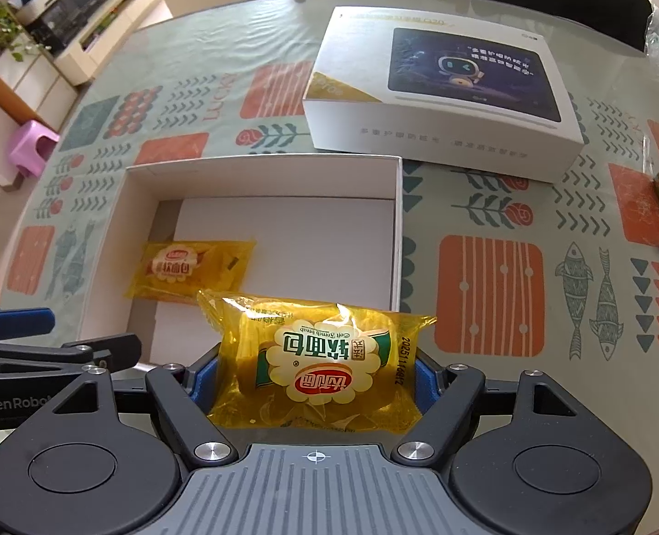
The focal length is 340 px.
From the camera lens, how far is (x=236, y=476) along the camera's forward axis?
0.049 meters

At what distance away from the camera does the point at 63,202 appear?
363mm

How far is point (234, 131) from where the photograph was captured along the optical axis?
13.83 inches

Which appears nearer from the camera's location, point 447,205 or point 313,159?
point 313,159

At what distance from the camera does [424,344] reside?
0.255 metres

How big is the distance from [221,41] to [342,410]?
0.536 m

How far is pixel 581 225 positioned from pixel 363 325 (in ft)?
0.942

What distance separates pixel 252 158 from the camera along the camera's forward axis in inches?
9.91

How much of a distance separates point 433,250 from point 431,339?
7.4cm

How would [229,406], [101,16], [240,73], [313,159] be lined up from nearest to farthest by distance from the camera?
[229,406] → [313,159] → [240,73] → [101,16]

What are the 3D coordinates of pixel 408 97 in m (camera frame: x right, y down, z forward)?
(0.065, -0.137, 0.249)

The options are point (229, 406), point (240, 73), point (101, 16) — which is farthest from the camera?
point (101, 16)

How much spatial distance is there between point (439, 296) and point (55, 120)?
8.290ft

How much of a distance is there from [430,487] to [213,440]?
0.042m

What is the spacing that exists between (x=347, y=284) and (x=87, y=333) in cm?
22.1

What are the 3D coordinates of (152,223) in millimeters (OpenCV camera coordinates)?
(-180, -46, 316)

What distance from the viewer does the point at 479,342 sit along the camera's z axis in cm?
24.9

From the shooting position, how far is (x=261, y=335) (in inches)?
4.26

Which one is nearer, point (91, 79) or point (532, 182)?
point (532, 182)

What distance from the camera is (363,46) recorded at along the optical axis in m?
0.279

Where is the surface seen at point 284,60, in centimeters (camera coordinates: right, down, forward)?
(-5.6, -27.0, 38.6)

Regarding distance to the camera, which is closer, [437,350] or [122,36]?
[437,350]

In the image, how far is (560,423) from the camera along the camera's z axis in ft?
0.190
